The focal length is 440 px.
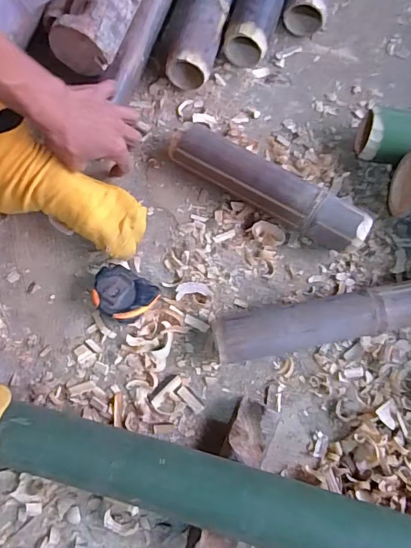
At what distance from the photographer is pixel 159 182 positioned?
0.568 m

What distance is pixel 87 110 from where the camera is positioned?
445 mm

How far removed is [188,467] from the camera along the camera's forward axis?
39.6cm

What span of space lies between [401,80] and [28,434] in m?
0.633

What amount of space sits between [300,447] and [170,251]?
27.2 cm

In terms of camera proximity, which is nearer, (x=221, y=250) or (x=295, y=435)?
(x=295, y=435)

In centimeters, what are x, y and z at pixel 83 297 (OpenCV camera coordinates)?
(-14.5, 2.9, 51.3)

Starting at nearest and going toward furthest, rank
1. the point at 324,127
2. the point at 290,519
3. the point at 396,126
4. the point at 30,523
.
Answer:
the point at 290,519 → the point at 30,523 → the point at 396,126 → the point at 324,127

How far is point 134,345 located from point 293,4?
48.4 centimetres

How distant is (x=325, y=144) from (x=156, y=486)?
459 mm

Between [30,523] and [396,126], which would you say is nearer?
[30,523]

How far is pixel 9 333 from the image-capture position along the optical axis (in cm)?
49.7

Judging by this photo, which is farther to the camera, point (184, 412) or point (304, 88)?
point (304, 88)

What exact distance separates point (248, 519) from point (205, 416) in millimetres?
129

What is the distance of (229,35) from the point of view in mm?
572

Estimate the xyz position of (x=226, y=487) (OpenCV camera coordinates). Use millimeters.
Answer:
(18, 193, 389)

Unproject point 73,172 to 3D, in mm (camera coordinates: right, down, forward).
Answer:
(-147, -112, 488)

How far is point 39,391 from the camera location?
1.565 feet

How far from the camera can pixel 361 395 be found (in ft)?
1.638

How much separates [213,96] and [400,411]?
461mm

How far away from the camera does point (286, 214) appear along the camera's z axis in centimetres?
51.9

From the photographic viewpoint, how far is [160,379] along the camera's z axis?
49.3 cm

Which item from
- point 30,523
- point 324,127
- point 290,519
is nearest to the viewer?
point 290,519
